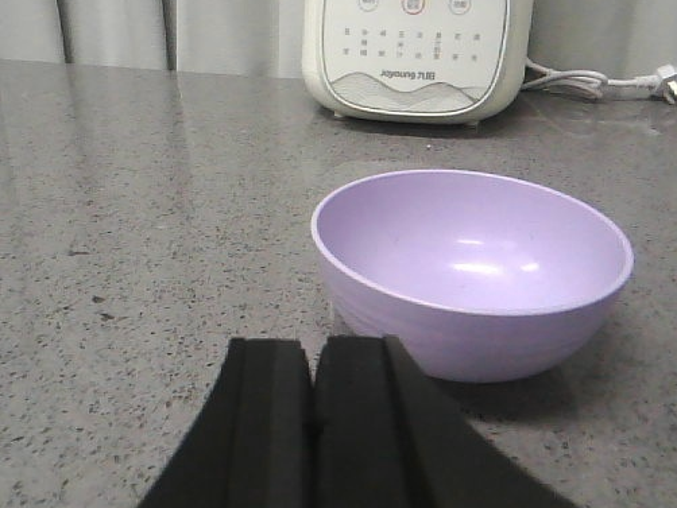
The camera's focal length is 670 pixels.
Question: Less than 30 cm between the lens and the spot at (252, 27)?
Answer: nope

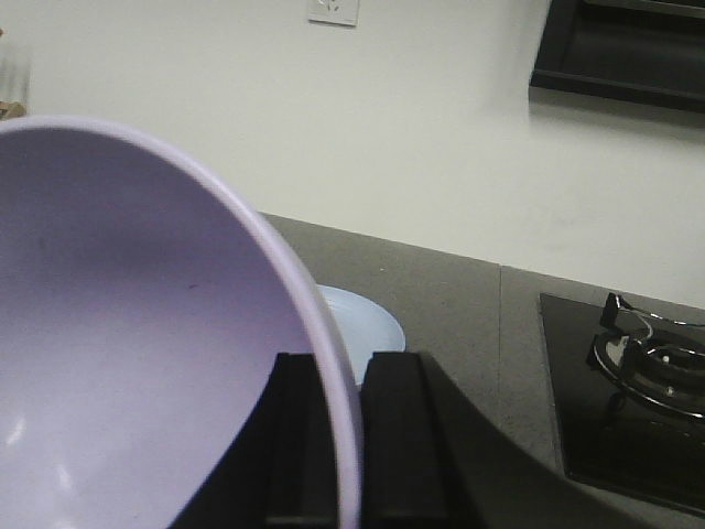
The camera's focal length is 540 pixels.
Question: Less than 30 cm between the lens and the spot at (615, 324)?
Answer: nope

